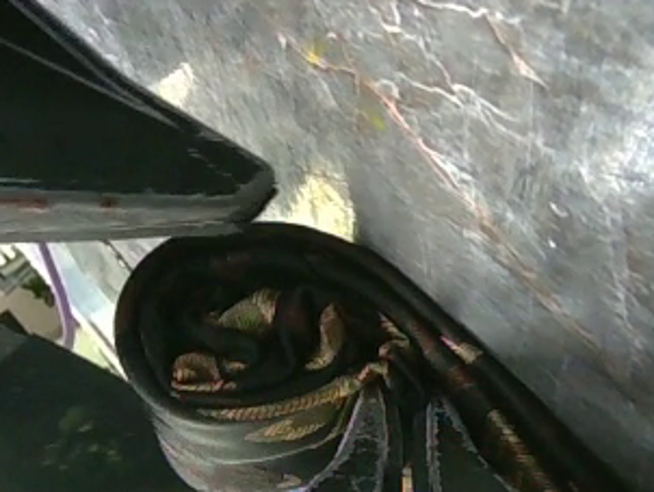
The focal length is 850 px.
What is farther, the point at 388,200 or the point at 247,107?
the point at 247,107

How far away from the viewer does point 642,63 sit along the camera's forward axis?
6.8 cm

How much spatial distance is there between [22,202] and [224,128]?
58 millimetres

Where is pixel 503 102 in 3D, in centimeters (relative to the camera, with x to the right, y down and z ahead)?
(1.8, -1.5, 8.7)

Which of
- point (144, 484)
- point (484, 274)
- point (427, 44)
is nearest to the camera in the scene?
point (427, 44)

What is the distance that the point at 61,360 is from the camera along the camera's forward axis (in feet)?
0.631

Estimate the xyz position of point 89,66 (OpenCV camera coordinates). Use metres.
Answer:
(-0.035, -0.027, 0.134)

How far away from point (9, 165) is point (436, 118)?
0.190 feet

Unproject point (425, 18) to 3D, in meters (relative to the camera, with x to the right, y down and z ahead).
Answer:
(0.010, -0.024, 0.090)

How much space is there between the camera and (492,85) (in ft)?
0.285

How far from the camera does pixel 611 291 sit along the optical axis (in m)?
0.091

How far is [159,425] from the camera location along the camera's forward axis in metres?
0.141

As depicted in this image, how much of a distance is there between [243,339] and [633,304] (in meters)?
0.075

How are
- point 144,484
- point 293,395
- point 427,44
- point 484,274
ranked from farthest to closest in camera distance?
point 144,484 → point 293,395 → point 484,274 → point 427,44

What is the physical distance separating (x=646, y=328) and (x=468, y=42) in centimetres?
3.6

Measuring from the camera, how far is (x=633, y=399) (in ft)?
0.331

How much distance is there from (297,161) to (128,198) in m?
0.036

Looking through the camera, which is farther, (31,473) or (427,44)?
(31,473)

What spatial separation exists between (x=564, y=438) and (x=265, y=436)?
0.154 ft

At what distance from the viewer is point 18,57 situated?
0.136 meters

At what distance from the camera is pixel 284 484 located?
0.471 feet

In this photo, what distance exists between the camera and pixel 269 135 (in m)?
0.150

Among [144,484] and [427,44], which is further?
[144,484]
